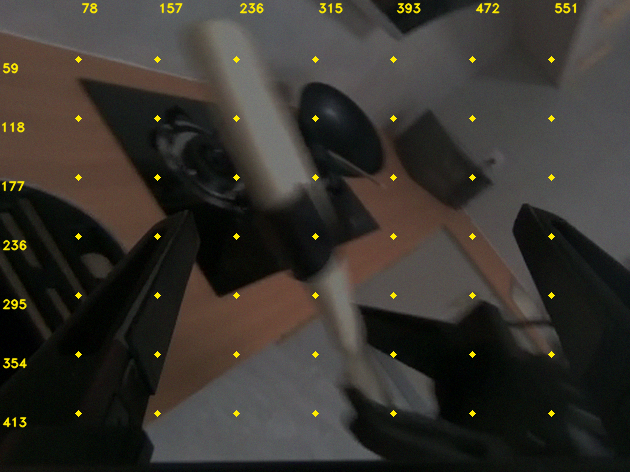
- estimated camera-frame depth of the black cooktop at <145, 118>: 0.7 m
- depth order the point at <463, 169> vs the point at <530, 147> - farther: the point at <530, 147>
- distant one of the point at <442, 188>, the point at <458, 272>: the point at <442, 188>
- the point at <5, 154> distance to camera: 0.5 m
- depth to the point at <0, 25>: 0.6 m
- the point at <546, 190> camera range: 1.8 m
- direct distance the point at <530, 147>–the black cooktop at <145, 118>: 1.6 m
